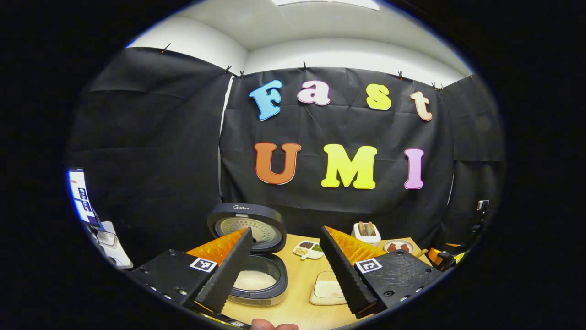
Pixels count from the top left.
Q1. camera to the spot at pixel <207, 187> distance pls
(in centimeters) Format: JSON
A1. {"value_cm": 89.9}

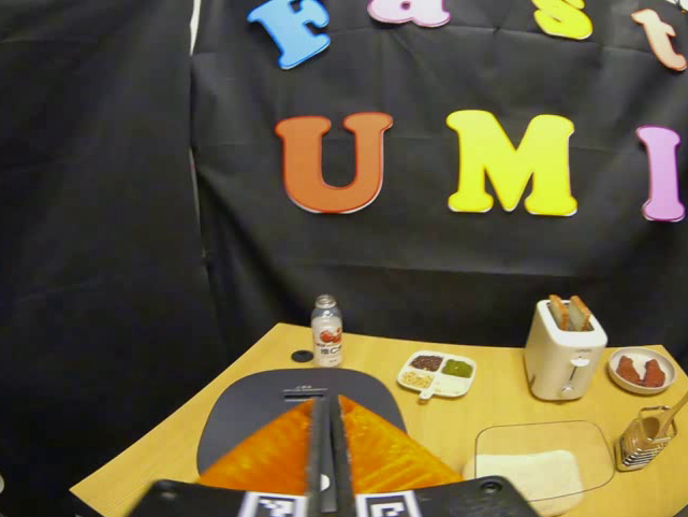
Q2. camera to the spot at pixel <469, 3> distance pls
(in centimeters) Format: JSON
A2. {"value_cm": 64.1}

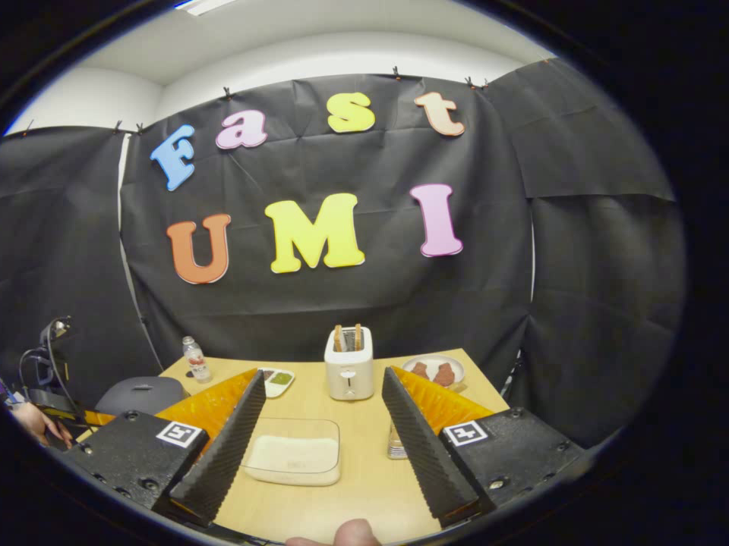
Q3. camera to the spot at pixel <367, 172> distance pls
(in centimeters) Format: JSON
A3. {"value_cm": 87.5}

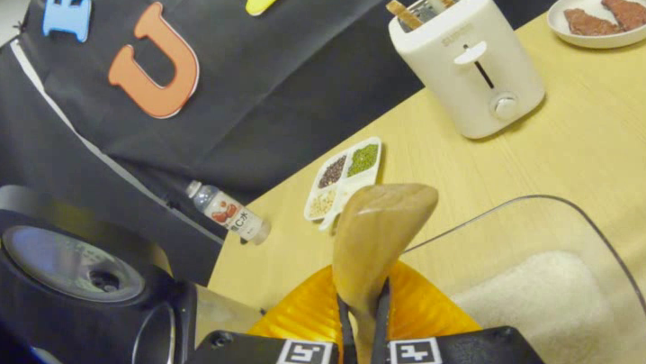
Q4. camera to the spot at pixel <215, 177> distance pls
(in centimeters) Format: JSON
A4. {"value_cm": 83.2}

